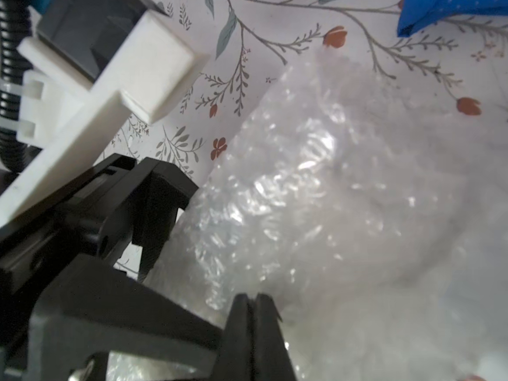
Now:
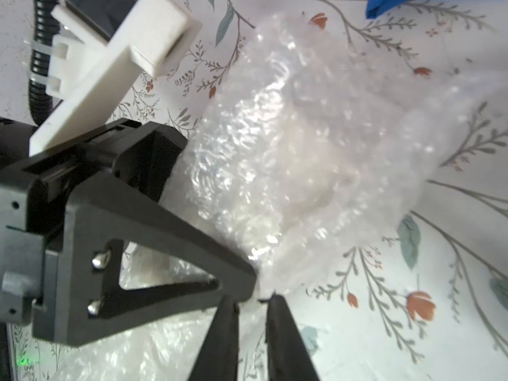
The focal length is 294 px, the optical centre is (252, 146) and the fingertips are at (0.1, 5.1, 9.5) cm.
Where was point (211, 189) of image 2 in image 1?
[222, 274]
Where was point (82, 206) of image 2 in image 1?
[52, 318]
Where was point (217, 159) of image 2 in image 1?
[230, 242]
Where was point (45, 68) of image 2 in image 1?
[15, 111]
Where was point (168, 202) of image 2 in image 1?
[167, 281]
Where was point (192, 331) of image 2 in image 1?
out of view
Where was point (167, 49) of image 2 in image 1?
[167, 94]
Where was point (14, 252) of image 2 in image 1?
out of view
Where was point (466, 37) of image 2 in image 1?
out of view
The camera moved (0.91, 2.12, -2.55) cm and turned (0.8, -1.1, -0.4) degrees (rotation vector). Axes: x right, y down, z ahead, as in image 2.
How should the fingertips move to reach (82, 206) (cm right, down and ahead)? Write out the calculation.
Same point in image 1: (52, 318)
Lens distortion: small
Corrected for the turn = (52, 318) rotated by (-0.8, 1.1, 0.4) degrees = (57, 320)
Shift in y = 320 - 206 = 114 px
Pixels from centre = 320 - 146 = 174 px
Depth = (focal length * move down - pixels from centre * move ahead) / shift = (294 * 2.12 - 174 * (-2.55)) / 114 = (623.28 - (-443.7)) / 114 = 1066.98 / 114 = 9.4 cm
Right of the camera = (x - centre x) * depth / focal length = (82 - 252) * 9.4 / 294 = -5.4 cm
Down from the camera = (y - centre y) * depth / focal length = (206 - 146) * 9.4 / 294 = 1.9 cm
Offset = (right, down, depth) - fingertips = (-5.4, 1.9, 9.4) - (0.1, 5.1, 9.5) = (-5.5, -3.2, -0.1) cm
Would the fingertips close on that exact spot? no
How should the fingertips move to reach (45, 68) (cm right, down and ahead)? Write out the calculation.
Same point in image 1: (15, 111)
Lens distortion: small, but non-square pixels can throw off triangulation
Depth by eye ~ 13.9 cm
Right of the camera ~ -9.8 cm
Down from the camera ~ -3.4 cm
Offset = (right, down, depth) - fingertips = (-9.8, -3.4, 13.9) - (0.1, 5.1, 9.5) = (-9.9, -8.5, 4.4) cm
Would the fingertips close on that exact spot? no
